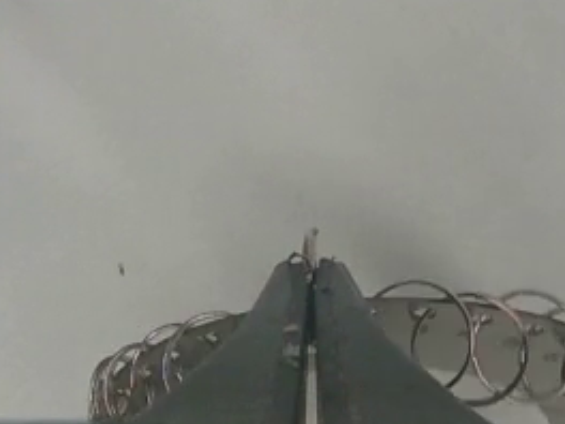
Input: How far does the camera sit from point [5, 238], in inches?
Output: 14.4 inches, roughly.
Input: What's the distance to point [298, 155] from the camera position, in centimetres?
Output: I'd estimate 36.5 centimetres.
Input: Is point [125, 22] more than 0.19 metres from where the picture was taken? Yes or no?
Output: Yes
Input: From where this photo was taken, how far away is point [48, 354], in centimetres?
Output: It's roughly 35.6 centimetres from the lens.
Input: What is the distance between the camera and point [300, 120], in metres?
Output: 0.368 metres.
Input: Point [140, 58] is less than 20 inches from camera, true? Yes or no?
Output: Yes
